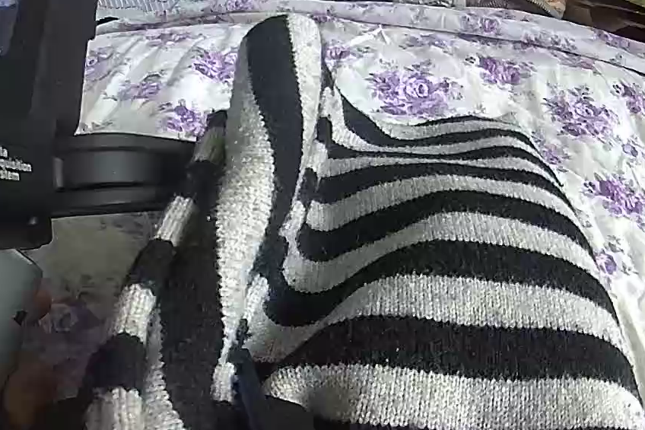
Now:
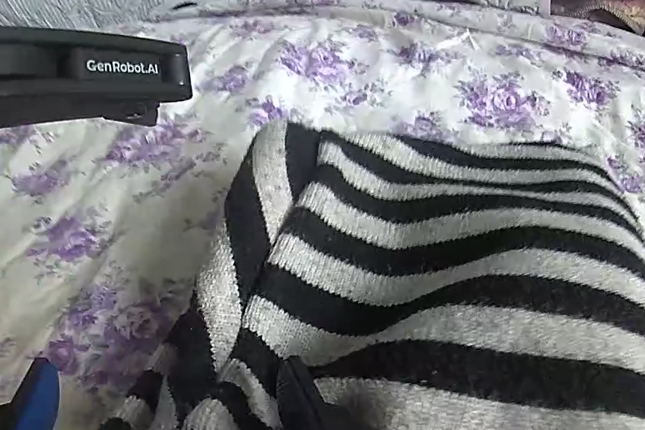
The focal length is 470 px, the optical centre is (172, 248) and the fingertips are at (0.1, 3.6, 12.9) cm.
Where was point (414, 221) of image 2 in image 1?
[342, 198]
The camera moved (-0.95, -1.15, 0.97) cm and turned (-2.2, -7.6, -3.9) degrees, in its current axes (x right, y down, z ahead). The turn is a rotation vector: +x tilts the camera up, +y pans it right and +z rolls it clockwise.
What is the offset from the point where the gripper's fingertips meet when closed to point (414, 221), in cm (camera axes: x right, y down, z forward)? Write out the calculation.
Match in image 1: (342, 198)
Lens distortion: noticeable, but triangulation still works here
Without the rotation = (342, 198) rotated by (2.2, 7.6, 3.9) degrees = (421, 191)
Disparity in y = 191 − 221 = -30 px
Pixels from centre = 191 − 248 = -57 px
Depth = (focal length × move down − pixels from centre × move ahead) ÷ disparity = (470 × (-1.15) − (-57) × 0.97) ÷ (-30) = (-540.5 − (-55.29)) ÷ (-30) = -485.21 ÷ (-30) = 16.2 cm
Right of the camera ≈ 9.3 cm
Down from the camera ≈ -1.0 cm
Offset = (right, down, depth) − fingertips = (9.3, -1.0, 16.2) − (0.1, 3.6, 12.9) = (9.2, -4.6, 3.3) cm
Between the fingers? no
